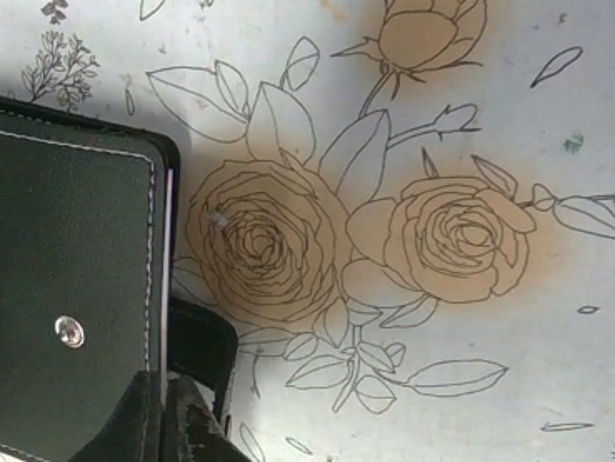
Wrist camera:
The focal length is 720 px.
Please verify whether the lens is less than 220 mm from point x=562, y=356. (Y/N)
Y
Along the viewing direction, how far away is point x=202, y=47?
Close to 15.0 cm.
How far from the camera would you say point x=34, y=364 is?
Roughly 18.2 cm from the viewpoint.
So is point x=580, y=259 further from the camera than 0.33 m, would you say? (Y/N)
N
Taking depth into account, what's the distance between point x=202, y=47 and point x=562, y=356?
Just about 9.3 cm.
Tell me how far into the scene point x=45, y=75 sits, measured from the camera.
Somewhere near 16.8 cm.
